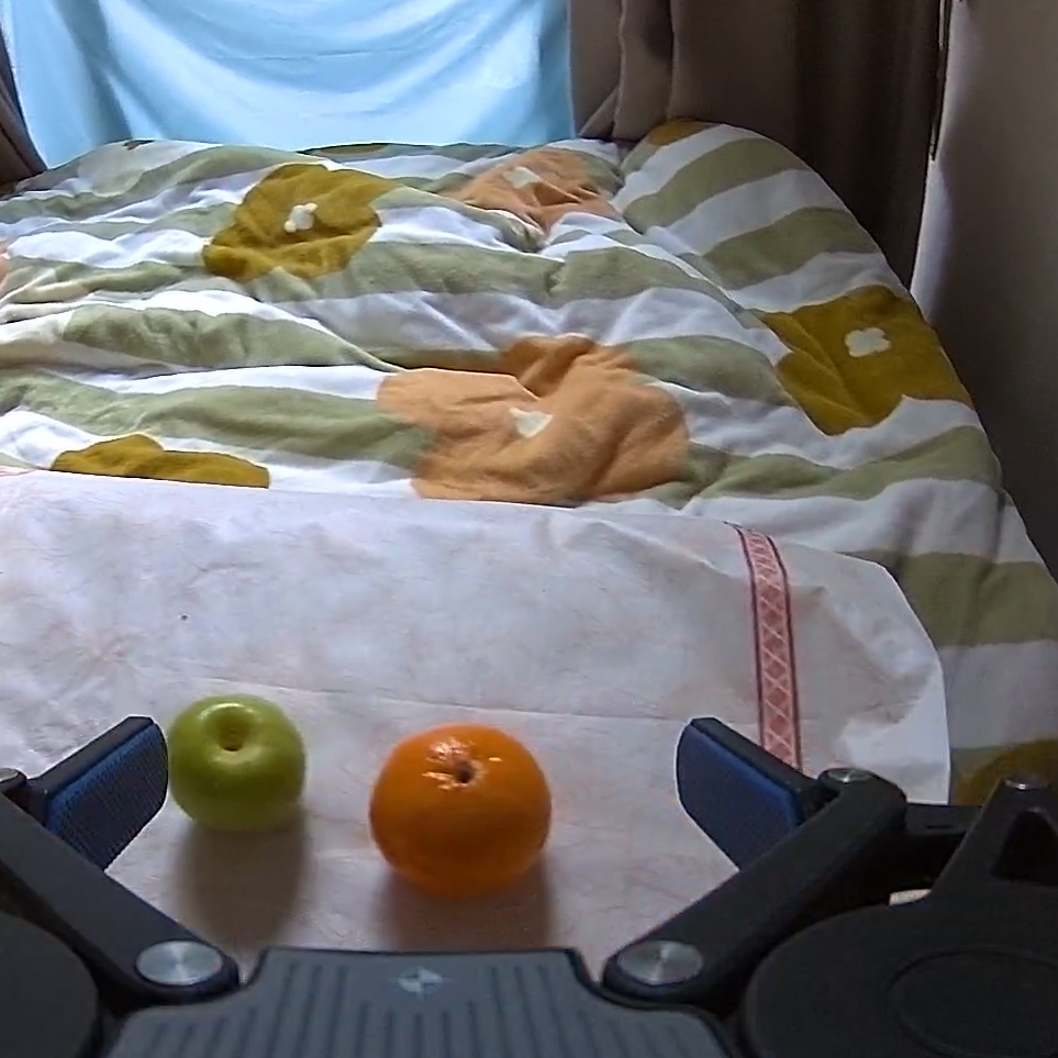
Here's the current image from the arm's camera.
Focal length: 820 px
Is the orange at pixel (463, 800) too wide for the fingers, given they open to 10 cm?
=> no
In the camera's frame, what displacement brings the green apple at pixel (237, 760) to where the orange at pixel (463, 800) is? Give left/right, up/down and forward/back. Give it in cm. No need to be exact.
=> 8 cm to the right, then 1 cm down, then 2 cm back
